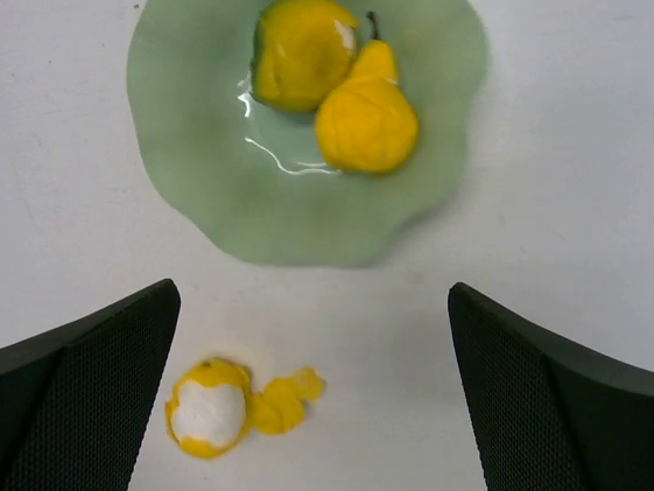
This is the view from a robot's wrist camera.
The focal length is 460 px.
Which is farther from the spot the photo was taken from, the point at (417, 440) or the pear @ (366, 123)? The point at (417, 440)
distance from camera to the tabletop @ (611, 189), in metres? 0.314 metres
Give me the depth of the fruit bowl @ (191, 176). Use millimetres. 320 millimetres
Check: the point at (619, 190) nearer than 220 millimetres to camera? No
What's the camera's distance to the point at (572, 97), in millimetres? 309 millimetres
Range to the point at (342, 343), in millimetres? 364 millimetres
